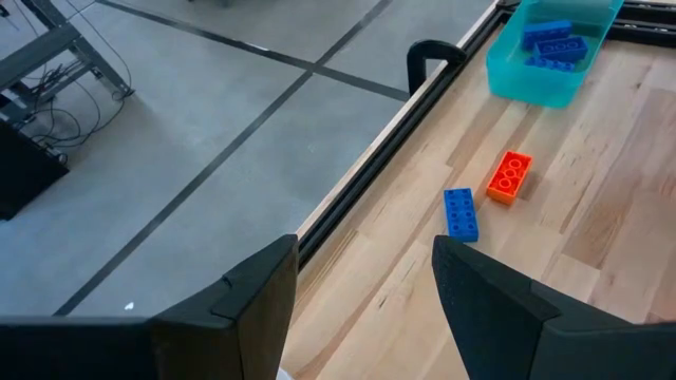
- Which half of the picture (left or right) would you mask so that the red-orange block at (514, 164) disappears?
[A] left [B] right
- [B]
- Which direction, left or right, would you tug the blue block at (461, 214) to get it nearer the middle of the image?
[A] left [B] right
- [A]
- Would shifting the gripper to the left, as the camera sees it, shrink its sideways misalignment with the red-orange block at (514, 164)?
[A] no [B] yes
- [A]
